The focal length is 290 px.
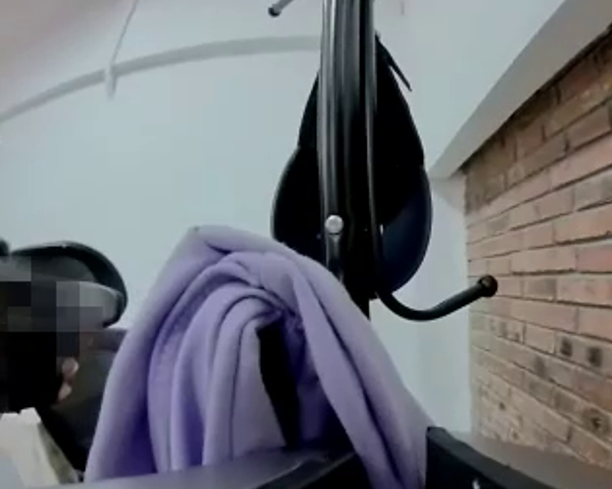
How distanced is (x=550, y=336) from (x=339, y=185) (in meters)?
0.553

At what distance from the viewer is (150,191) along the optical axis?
1272 mm

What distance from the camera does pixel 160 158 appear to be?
1.284 metres

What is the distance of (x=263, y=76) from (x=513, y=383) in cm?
147.1

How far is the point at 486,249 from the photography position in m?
0.751

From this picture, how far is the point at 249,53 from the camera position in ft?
4.223

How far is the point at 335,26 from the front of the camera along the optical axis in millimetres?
231

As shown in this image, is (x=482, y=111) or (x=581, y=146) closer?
(x=581, y=146)

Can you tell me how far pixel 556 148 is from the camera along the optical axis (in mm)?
435

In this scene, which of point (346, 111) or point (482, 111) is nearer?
point (346, 111)

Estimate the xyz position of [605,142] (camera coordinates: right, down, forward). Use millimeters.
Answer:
(455, -190, 306)

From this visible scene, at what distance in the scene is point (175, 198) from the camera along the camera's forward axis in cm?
124.5

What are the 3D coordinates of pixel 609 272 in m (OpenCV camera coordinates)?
(0.459, 0.028, 0.296)

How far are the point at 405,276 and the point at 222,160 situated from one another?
3.768ft

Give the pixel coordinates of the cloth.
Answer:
(234,358)

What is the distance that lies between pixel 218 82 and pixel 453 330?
1412 mm

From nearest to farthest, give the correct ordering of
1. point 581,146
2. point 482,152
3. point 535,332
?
point 581,146, point 535,332, point 482,152

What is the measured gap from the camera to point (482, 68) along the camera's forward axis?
48.9cm
